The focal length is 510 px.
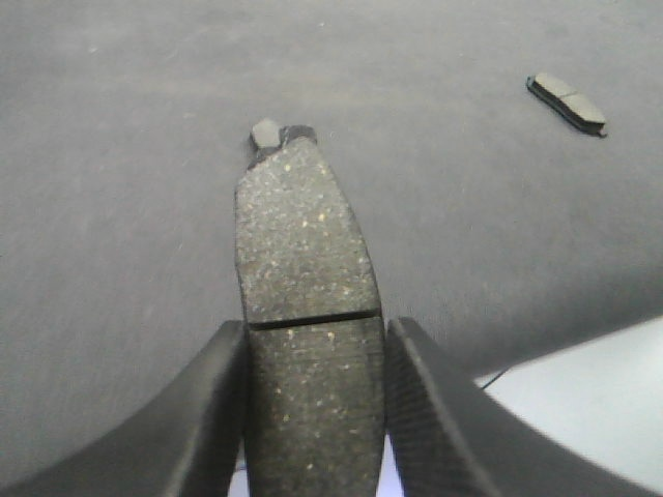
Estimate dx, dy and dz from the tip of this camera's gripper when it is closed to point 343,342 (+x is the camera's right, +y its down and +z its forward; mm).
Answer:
(6, -3, 1)

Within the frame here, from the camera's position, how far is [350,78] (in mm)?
576

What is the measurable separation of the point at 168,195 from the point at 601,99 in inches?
19.29

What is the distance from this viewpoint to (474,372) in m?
0.374

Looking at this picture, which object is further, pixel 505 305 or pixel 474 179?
pixel 474 179

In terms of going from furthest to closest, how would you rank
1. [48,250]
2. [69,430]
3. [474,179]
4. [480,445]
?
1. [474,179]
2. [48,250]
3. [69,430]
4. [480,445]

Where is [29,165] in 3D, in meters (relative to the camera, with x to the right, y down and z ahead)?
(-0.247, -0.053, 0.440)

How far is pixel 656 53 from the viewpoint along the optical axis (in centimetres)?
67.5

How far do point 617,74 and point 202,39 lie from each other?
1.657ft

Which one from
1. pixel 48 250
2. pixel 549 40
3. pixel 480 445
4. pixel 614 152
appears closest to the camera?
pixel 480 445

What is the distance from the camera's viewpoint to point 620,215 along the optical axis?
1.514 feet

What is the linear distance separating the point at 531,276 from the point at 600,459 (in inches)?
26.80

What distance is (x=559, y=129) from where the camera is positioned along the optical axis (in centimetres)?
54.1

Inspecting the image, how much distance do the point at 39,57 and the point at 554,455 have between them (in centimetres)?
62.3

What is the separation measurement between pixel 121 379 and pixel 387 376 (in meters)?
0.261

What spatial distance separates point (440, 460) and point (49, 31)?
0.660 metres

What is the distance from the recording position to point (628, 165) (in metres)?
0.510

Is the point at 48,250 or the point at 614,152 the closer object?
the point at 48,250

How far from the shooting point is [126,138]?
47.5 centimetres

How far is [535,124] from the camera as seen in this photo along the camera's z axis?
543 millimetres

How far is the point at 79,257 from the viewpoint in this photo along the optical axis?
1.251 feet

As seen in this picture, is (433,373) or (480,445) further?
(433,373)

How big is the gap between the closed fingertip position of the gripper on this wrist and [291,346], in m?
0.007

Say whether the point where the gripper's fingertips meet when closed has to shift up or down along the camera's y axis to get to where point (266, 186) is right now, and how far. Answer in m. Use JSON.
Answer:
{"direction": "up", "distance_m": 0.041}

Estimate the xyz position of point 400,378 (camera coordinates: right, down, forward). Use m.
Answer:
(0.016, 0.031, 0.104)

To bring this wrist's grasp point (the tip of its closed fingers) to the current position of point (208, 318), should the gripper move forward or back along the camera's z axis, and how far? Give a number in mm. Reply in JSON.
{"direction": "forward", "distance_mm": 237}

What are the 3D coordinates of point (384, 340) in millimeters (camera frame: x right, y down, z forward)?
(16, 28, 128)
